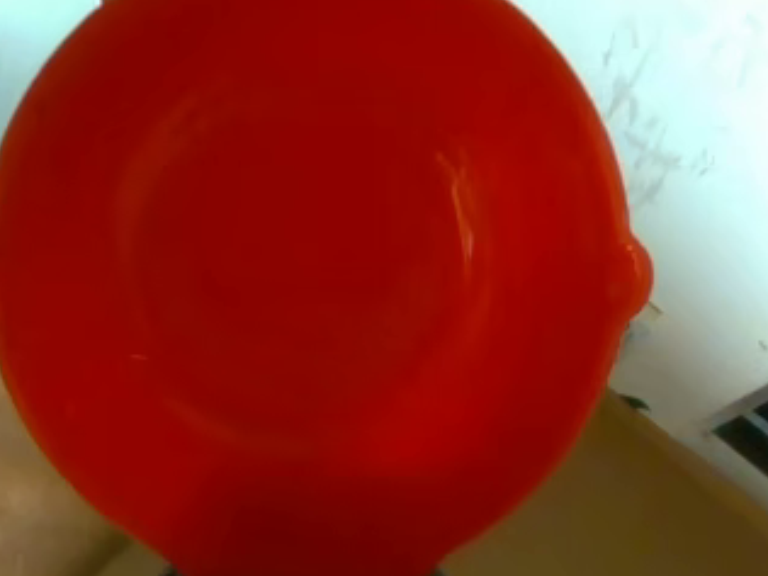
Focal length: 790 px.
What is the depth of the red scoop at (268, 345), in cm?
7.5
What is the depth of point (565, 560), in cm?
88.2
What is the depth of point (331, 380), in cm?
7.8
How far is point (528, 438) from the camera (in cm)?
7.6
